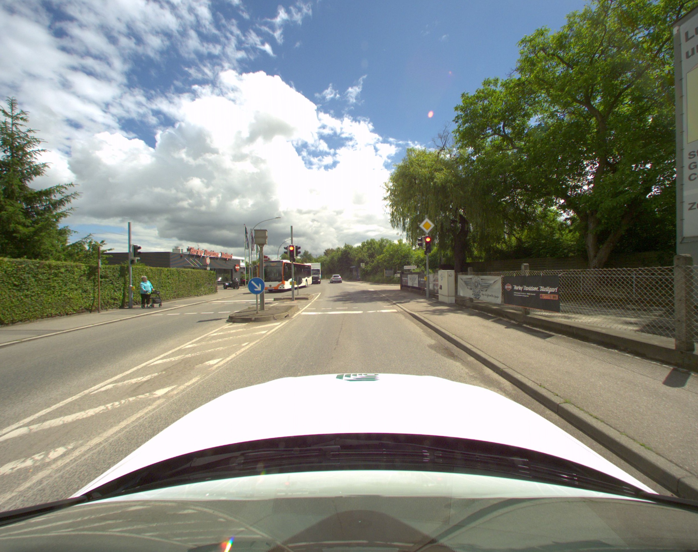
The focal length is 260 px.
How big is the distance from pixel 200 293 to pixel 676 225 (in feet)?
81.5

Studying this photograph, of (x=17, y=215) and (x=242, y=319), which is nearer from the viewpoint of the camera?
(x=242, y=319)

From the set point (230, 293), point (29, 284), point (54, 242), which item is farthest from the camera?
point (230, 293)

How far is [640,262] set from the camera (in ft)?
44.3

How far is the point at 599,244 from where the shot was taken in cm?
1716

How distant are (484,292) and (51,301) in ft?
50.4

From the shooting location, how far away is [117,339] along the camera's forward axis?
22.0 ft

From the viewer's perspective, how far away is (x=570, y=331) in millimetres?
5232

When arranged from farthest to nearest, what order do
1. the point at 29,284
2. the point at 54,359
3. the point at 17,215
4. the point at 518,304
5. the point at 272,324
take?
the point at 17,215
the point at 29,284
the point at 272,324
the point at 518,304
the point at 54,359

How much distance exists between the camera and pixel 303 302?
14.2 m

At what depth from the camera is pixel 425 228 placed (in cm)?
1352

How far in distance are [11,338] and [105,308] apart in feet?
17.6

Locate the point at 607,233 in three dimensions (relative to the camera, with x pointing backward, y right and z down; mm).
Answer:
(-14961, 14559, -2292)

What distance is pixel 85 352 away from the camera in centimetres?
556

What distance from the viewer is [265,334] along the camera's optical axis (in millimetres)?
6774

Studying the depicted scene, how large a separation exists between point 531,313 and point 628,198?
29.9ft

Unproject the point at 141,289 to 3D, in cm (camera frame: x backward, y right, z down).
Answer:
(-1291, -1050, 72)

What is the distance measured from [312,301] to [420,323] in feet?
26.9

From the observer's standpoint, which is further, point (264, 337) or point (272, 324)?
point (272, 324)

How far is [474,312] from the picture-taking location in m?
8.52

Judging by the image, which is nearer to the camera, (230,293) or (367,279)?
(230,293)

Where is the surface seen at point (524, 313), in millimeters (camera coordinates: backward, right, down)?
(-6655, 4338, 973)

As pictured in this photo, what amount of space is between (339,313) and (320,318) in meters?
1.05
